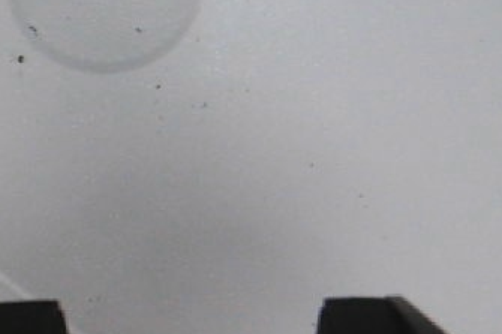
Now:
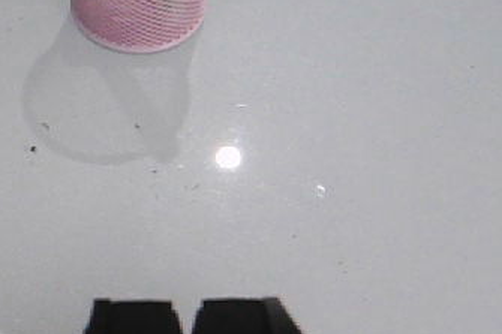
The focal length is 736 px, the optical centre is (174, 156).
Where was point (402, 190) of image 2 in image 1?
[439, 104]
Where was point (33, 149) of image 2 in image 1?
[21, 58]
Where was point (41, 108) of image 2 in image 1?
[29, 4]
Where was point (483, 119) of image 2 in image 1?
out of view
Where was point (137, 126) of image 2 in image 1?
[140, 26]
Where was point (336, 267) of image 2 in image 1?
[359, 196]
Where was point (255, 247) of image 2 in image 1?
[271, 174]
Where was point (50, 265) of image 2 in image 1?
[48, 197]
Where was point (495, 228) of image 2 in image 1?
out of view
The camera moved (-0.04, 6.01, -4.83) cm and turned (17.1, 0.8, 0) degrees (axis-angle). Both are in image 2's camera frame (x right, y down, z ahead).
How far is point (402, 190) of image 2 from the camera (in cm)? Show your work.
Same point in image 1: (439, 104)
Lens distortion: small
Corrected for the turn = (439, 104) rotated by (-17.1, -0.8, 0) degrees = (434, 326)
Disparity in y = 326 − 190 = 136 px
Pixels from centre = 326 − 156 = 170 px
Depth = (focal length × move down − pixels from centre × move ahead) ÷ disparity = (736 × 6.01 − 170 × (-4.83)) ÷ 136 = (4423.36 − (-821.1)) ÷ 136 = 5244.46 ÷ 136 = 38.6 cm
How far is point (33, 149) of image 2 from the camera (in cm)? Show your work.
Same point in image 1: (21, 58)
Lens distortion: small
Corrected for the turn = (21, 58) rotated by (-17.1, -0.8, 0) degrees = (9, 279)
Disparity in y = 279 − 149 = 130 px
Pixels from centre = 279 − 156 = 123 px
Depth = (focal length × move down − pixels from centre × move ahead) ÷ disparity = (736 × 6.01 − 123 × (-4.83)) ÷ 130 = (4423.36 − (-594.09)) ÷ 130 = 5017.45 ÷ 130 = 38.6 cm
